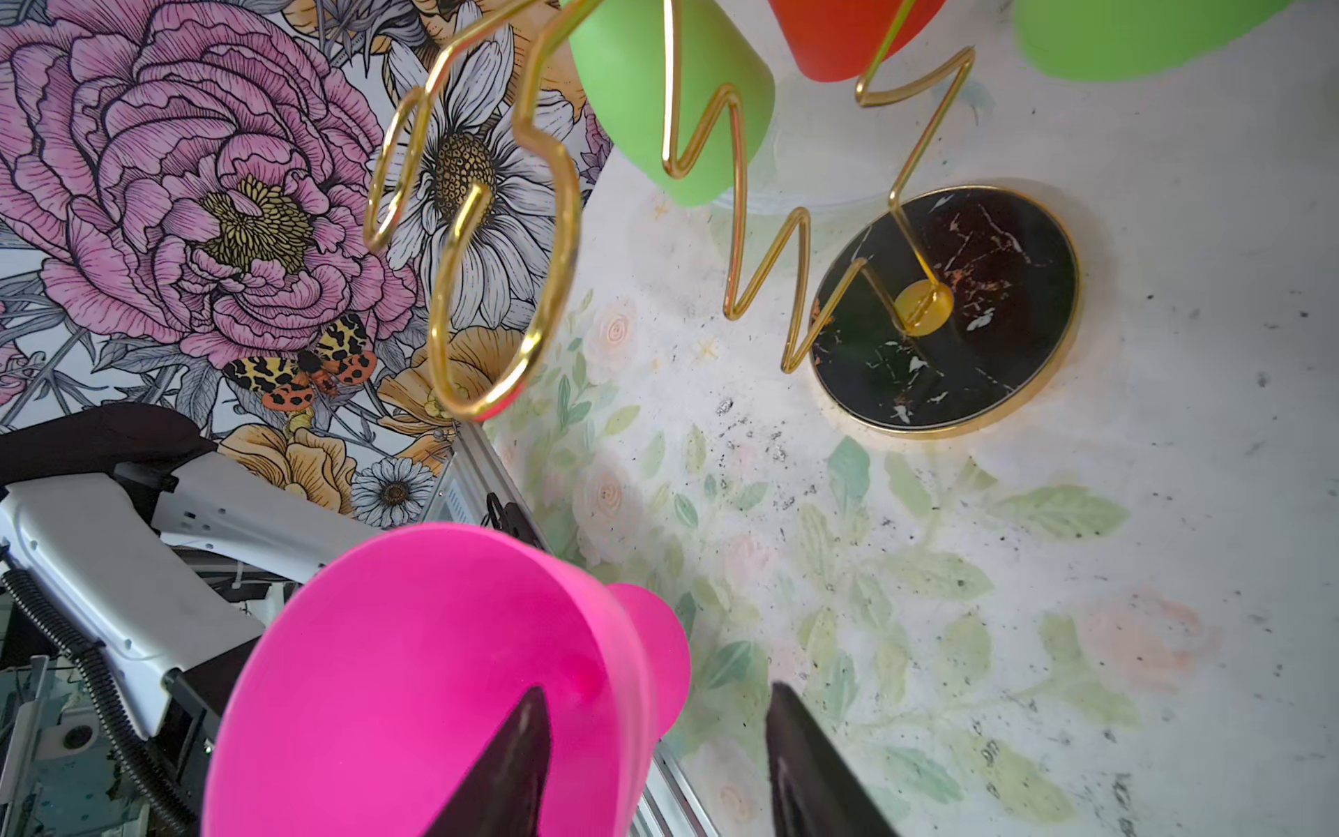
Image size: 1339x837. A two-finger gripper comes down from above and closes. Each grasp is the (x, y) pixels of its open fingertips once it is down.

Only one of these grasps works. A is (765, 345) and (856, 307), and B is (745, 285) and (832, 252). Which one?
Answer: B

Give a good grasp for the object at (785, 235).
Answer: [[748, 299], [827, 268]]

